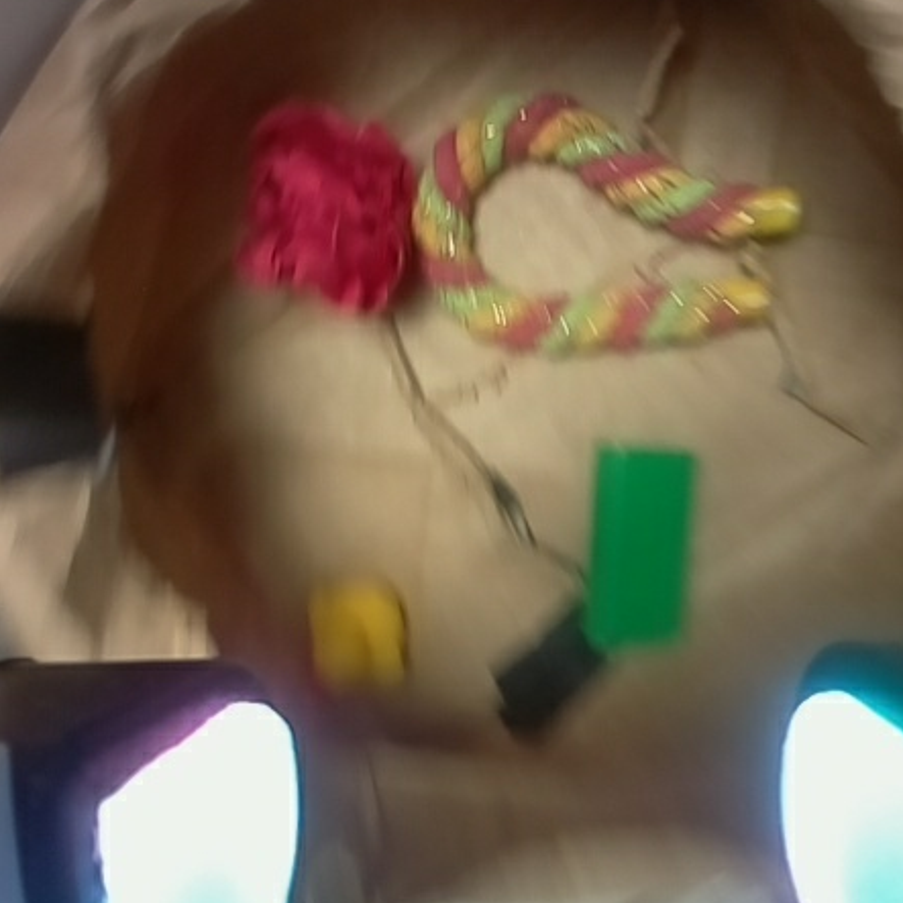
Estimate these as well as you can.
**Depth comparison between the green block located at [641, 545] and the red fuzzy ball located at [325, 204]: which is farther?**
The green block

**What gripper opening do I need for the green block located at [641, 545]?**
3.1 cm

